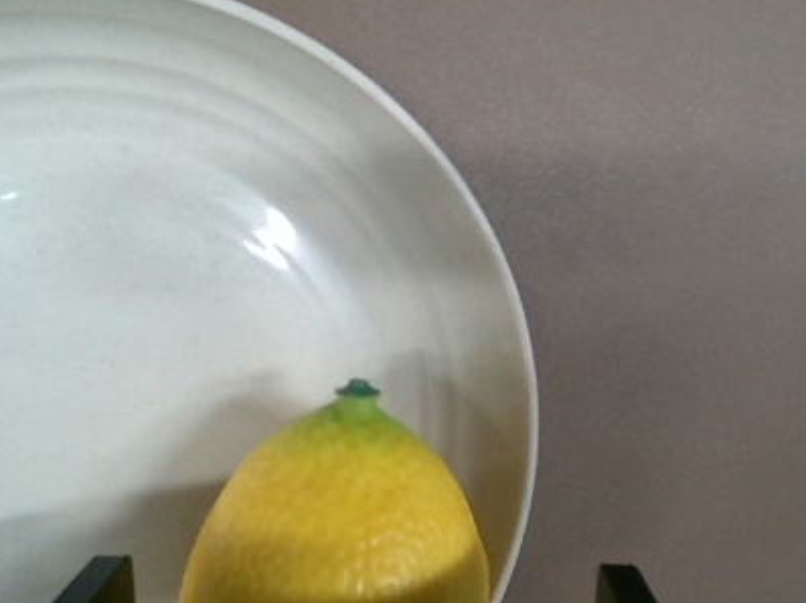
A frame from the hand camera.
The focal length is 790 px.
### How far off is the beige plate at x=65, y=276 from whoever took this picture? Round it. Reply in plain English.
Somewhere near 0.17 metres.

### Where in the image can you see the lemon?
x=335, y=595

